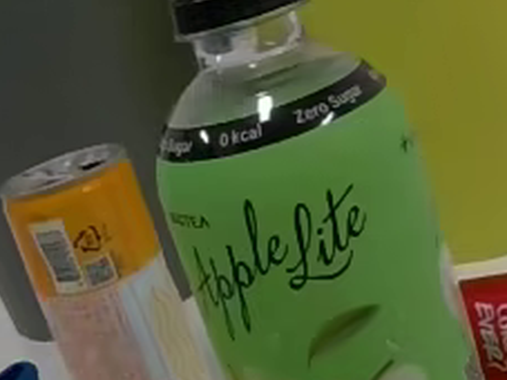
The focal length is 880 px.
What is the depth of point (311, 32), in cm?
46.1
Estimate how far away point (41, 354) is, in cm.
52.0
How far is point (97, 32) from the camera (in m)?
0.495
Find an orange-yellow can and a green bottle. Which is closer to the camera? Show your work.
Orange-yellow can: at (88, 240), depth ≈ 33.8 cm
Green bottle: at (307, 224), depth ≈ 18.5 cm
Depths: 18.5 < 33.8
Closer: green bottle
